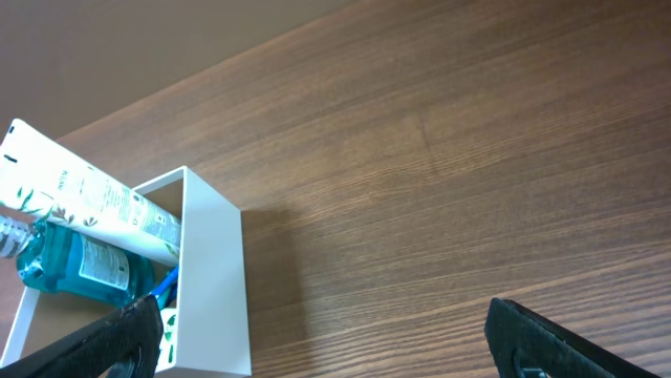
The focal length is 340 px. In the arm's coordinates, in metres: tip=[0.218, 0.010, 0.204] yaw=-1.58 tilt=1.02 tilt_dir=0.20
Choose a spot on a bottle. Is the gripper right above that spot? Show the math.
Bottle: at (70, 263)
Where the gripper would land: (420, 369)
Gap right in the picture ≈ -0.298 m
Gap up in the picture ≈ 0.084 m
Picture right, in the arm's axes = (cos(yaw), sin(yaw)) = (cos(-1.58), sin(-1.58)) = (-0.009, -1.000)
Picture up, in the arm's axes = (-sin(yaw), cos(yaw)) = (1.000, -0.009)
Move = gap right · picture right + gap up · picture up = -0.298 · (-0.009, -1.000) + 0.084 · (1.000, -0.009) = (0.087, 0.297) m
Target = tip + move = (0.218, 0.010) + (0.087, 0.297) = (0.305, 0.307) m
Distance to move = √(0.087² + 0.297²) = 0.309 m
Lined up (within 0.02 m)? 0.309 ≥ 0.02, so no
